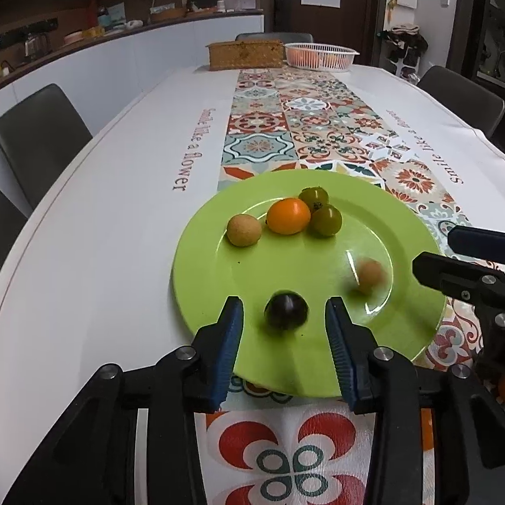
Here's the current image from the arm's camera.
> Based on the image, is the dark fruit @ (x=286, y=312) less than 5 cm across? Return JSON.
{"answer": true}
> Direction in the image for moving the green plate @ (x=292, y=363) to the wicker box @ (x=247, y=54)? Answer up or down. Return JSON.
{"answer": "up"}
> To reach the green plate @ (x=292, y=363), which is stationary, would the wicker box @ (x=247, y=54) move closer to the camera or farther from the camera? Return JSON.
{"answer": "closer"}
